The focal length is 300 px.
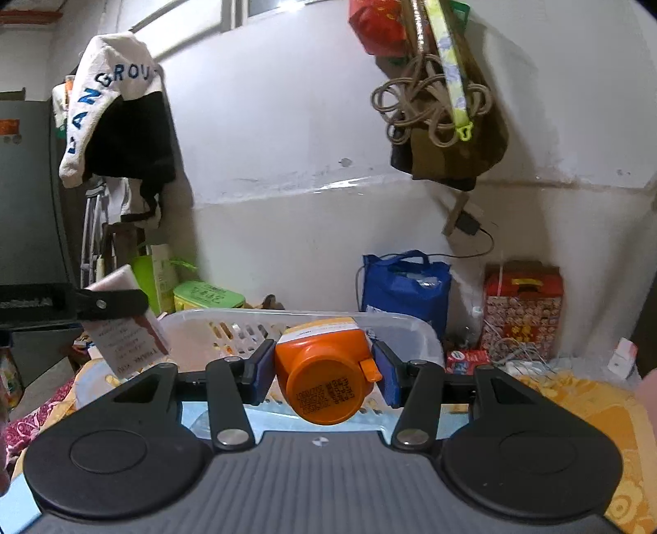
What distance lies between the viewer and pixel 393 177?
0.84 m

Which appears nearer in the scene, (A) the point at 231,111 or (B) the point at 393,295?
(B) the point at 393,295

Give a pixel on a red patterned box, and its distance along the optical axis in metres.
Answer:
(522, 308), 0.759 metres

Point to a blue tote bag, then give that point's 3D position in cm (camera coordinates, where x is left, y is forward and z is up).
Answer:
(405, 288), at (-20.9, 77.3, -4.0)

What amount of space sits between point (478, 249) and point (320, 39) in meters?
0.81

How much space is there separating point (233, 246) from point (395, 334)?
90.9 centimetres

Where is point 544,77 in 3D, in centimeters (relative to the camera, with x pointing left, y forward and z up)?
(-64.3, 57.8, 57.1)

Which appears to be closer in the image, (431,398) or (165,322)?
(431,398)

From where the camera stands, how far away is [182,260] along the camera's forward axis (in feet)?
3.80

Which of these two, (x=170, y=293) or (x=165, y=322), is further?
(x=170, y=293)

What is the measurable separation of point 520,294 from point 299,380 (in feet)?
2.83

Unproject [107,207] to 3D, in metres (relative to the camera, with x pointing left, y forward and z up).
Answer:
(1.140, 1.296, 0.345)

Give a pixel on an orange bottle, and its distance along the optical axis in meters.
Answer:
[325, 370], 0.109 meters

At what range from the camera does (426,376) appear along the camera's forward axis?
3.30 inches

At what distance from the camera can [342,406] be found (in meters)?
0.11

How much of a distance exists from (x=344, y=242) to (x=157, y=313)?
2.363ft

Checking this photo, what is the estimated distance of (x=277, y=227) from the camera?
1.00 meters

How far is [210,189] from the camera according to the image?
1.04 m

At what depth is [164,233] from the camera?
1173 millimetres

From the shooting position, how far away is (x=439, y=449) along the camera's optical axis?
5.2 cm
